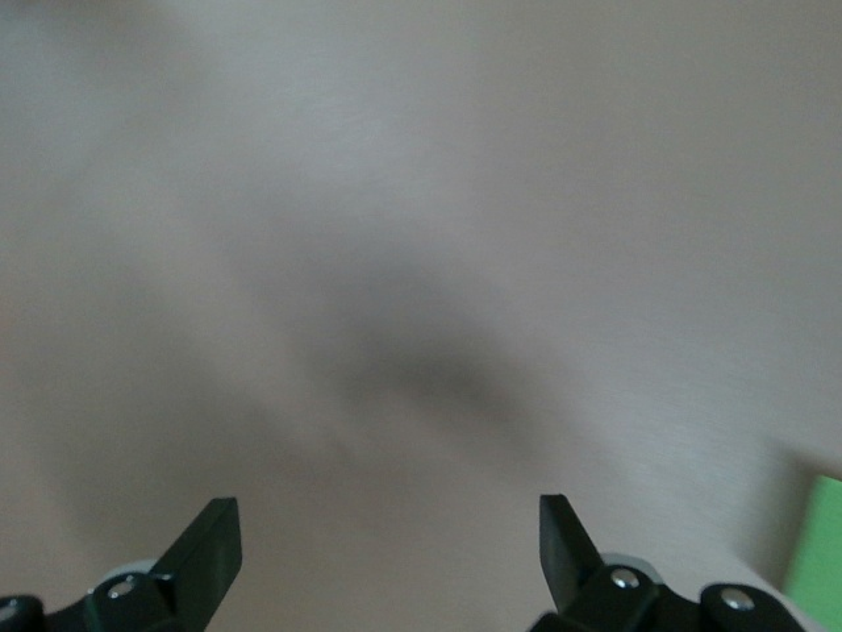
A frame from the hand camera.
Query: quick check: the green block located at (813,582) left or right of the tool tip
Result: Right, judging by the image.
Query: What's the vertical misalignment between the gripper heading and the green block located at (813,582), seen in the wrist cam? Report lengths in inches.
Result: About 3 inches down.
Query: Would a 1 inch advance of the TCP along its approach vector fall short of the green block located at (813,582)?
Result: yes
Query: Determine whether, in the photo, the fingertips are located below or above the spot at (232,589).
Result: In the photo, the fingertips are above the spot at (232,589).
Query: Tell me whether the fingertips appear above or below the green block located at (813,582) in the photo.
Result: In the photo, the fingertips are above the green block located at (813,582).
